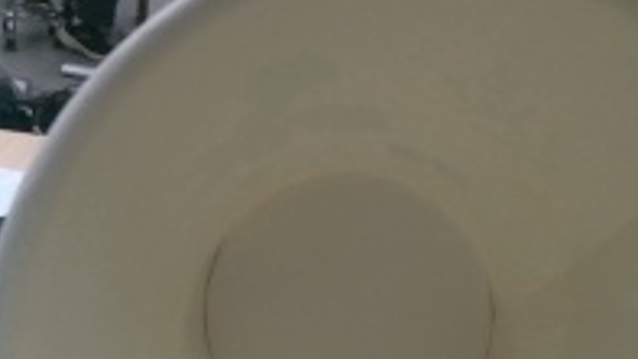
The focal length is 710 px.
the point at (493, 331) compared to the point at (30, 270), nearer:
point at (30, 270)
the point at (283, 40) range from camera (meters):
0.07
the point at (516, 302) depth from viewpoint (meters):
0.10
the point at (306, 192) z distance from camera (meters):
0.10
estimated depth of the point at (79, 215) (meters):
0.07
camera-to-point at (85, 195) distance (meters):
0.07
